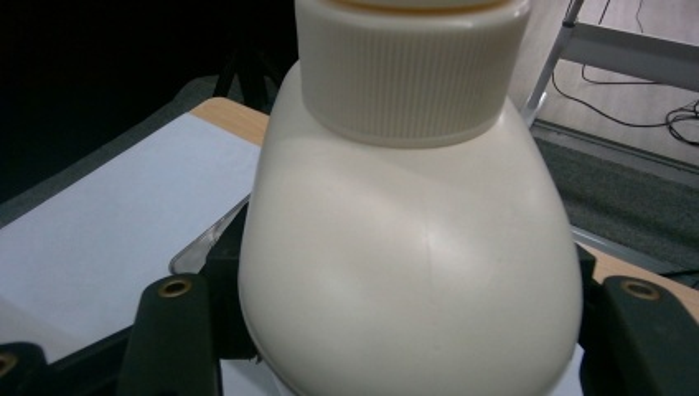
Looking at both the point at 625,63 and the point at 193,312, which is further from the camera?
the point at 625,63

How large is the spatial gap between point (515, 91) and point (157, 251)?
171.0cm

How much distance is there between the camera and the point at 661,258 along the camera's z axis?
3.613 feet

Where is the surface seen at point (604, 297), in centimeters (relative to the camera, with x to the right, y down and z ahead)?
(5.0, 2.0, 7.0)

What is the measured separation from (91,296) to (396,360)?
15.39 inches

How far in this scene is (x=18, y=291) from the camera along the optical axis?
13.64 inches

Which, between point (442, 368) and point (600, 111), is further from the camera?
point (600, 111)

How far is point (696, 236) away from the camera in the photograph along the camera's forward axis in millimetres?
1146

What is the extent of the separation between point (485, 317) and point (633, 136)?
183.8cm

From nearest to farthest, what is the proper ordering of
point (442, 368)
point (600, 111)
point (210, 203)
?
point (442, 368), point (210, 203), point (600, 111)

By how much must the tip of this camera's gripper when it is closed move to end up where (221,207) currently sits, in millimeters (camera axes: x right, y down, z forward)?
(-157, 5, 304)

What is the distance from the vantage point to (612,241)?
113.4 cm

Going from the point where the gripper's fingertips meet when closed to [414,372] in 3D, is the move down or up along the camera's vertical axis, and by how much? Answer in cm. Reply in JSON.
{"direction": "down", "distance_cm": 2.0}

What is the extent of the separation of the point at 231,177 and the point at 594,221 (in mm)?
1222

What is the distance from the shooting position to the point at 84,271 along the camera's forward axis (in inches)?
14.19

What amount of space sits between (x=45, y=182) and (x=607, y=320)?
5.631 ft

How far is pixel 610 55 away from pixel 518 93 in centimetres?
38.9

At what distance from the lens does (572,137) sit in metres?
1.457

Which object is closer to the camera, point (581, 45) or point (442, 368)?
point (442, 368)

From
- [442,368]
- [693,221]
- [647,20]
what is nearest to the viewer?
[442,368]

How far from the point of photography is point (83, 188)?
43.5 cm

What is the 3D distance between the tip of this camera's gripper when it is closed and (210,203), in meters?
0.351

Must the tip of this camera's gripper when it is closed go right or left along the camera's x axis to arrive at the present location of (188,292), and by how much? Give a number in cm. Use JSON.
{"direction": "left", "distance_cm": 4.0}

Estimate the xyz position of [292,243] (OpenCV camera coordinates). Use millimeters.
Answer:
(-10, 8, 65)

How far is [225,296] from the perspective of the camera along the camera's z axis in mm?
76

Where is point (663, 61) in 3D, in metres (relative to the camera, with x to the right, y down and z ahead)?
(1.118, -0.481, 1.266)

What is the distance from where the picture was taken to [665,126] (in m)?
1.502
